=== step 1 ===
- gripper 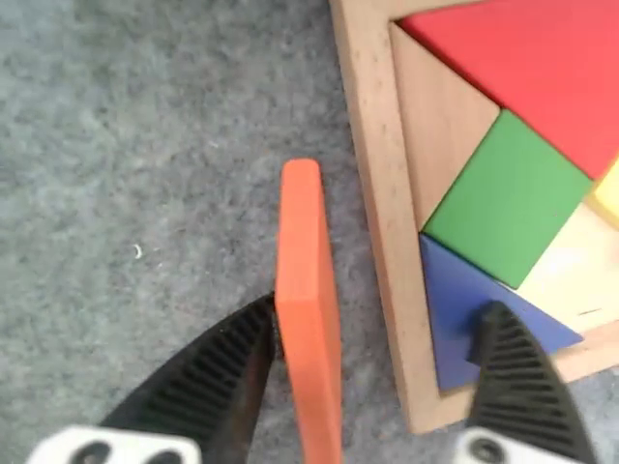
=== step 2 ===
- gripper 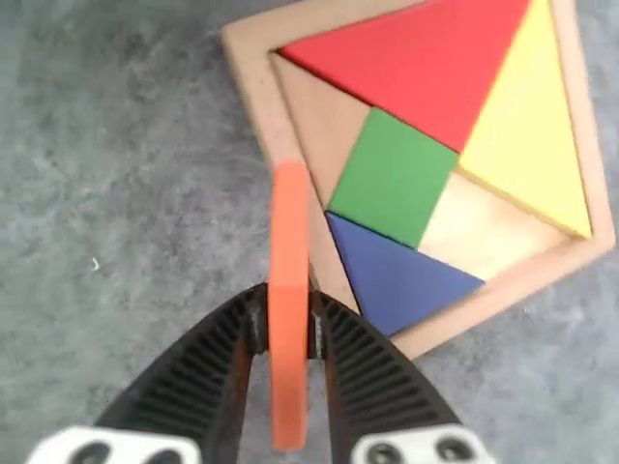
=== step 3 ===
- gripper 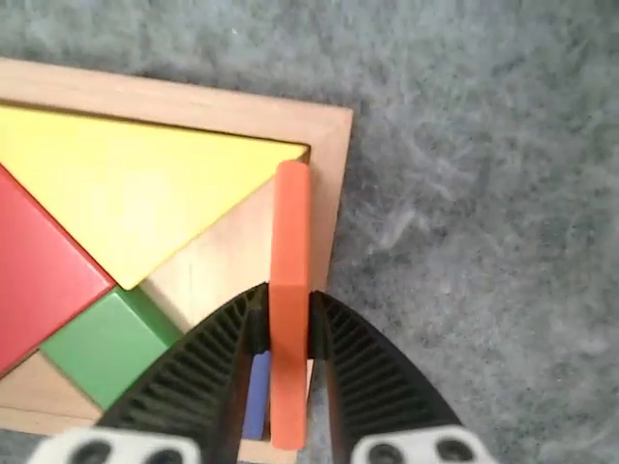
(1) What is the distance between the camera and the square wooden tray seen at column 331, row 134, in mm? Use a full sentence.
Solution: The depth of the square wooden tray seen at column 331, row 134 is 123 millimetres.
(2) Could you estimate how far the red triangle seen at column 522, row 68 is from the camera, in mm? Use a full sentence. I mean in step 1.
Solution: The red triangle seen at column 522, row 68 sits 108 millimetres from the camera.
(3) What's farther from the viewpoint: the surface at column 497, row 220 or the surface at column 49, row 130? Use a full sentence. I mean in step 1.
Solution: Between the surface at column 497, row 220 and the surface at column 49, row 130, the greater distance from the camera belongs to the surface at column 497, row 220.
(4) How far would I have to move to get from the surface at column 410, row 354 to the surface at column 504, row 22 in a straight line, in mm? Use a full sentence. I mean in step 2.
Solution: The straight-line distance between the surface at column 410, row 354 and the surface at column 504, row 22 is 125 millimetres.
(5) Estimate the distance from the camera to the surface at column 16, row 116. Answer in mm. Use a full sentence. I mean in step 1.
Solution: From the lens, the surface at column 16, row 116 is about 90 millimetres away.
